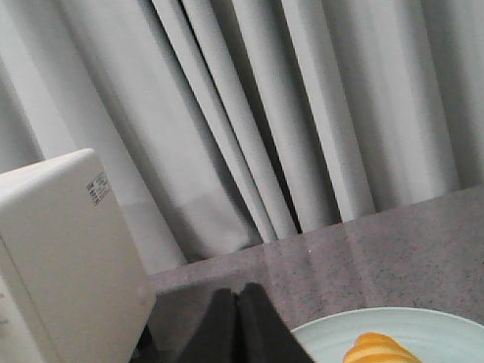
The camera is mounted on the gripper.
Along the tool axis, the plate located at [473, 355] sits beyond the tool tip by 16.4 cm.
The plate located at [473, 355] lies to the gripper's right.
Aiming the end effector at the plate located at [473, 355] requires, in the camera image, a move down.
